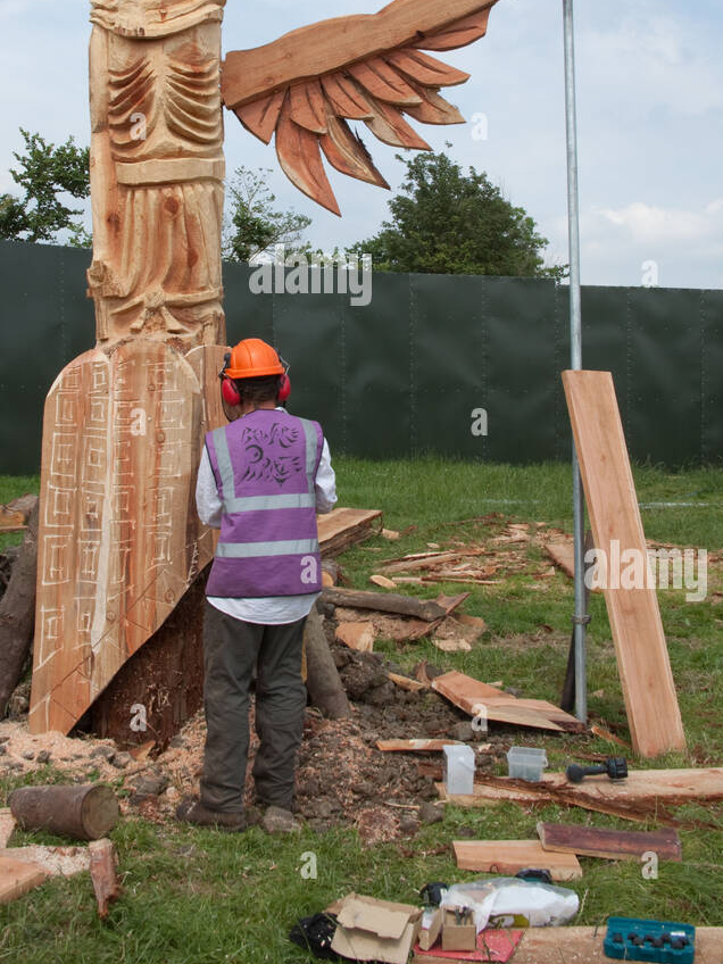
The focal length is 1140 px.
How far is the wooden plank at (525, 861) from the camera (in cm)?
348.4
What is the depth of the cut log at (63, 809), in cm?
358.0
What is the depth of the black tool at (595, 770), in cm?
409.4
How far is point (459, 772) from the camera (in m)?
4.074
